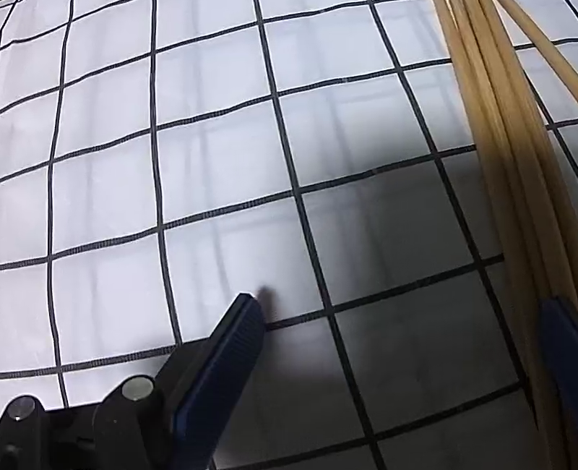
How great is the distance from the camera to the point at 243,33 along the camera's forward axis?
0.17 m

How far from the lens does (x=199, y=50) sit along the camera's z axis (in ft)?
0.55

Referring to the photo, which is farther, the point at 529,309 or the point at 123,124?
the point at 123,124

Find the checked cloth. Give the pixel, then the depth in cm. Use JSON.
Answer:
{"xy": [188, 134], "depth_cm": 15.6}

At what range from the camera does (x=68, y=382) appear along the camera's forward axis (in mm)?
132

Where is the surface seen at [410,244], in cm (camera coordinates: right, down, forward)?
(3.7, 0.3, 13.1)

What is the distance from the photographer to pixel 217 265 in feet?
0.45

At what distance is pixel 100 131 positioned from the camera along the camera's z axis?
0.16m

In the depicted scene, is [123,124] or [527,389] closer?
[527,389]

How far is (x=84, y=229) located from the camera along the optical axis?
0.488 ft

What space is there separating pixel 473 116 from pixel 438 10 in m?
0.06

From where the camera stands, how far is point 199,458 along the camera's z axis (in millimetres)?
79

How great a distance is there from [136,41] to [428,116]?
0.13 m

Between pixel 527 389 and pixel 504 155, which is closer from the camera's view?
pixel 527 389

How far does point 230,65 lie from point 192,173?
0.154 feet

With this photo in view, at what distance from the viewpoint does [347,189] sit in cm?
14.0

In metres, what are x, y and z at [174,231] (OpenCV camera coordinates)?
(-0.038, -0.001, 0.144)
